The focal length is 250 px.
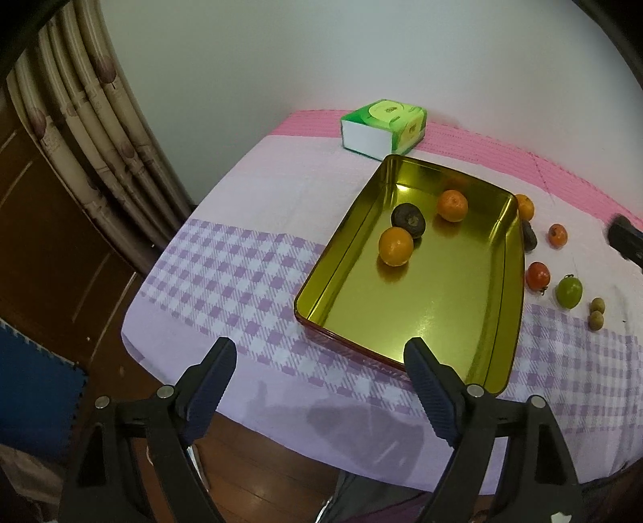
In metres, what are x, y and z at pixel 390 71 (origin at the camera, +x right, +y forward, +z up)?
(0.143, 0.367, 0.414)

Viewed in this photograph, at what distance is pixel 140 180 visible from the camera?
29.74 inches

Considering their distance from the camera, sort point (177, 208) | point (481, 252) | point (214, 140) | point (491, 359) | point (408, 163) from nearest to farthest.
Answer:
point (491, 359), point (481, 252), point (408, 163), point (214, 140), point (177, 208)

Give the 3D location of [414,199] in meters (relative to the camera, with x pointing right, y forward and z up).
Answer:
(0.121, 0.294, 0.096)

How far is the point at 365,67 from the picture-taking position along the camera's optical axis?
1.242 feet

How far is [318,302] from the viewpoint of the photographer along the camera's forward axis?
23.1 centimetres

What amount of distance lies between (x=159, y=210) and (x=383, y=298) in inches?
41.84

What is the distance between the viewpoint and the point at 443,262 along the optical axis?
0.791 ft

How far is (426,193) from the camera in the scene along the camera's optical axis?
0.976ft

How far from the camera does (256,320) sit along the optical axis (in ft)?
0.771

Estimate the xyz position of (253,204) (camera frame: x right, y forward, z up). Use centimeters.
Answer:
(-9.3, 33.1, 9.7)

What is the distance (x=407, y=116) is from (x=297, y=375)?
389 millimetres

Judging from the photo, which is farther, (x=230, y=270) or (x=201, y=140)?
(x=201, y=140)

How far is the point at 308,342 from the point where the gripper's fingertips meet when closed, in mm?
91

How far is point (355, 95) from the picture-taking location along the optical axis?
448mm

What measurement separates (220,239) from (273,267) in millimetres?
97

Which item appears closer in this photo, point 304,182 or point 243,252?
point 243,252

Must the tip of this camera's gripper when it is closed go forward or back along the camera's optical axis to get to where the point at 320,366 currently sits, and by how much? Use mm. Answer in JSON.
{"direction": "forward", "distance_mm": 74}

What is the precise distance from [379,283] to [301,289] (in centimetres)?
8.8

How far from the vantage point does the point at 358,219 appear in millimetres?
258

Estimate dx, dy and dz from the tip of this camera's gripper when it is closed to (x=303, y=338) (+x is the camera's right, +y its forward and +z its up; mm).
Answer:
(-15, 88, -24)

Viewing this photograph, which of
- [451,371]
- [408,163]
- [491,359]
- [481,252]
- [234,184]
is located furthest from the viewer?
[234,184]

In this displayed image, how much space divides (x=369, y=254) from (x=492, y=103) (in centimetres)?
44.4

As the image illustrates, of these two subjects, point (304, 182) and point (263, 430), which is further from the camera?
point (304, 182)

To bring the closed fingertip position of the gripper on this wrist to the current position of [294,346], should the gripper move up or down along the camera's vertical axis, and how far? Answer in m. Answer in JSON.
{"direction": "down", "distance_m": 0.031}

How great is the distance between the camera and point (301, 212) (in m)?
0.307

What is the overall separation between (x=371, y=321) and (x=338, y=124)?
16.29 inches
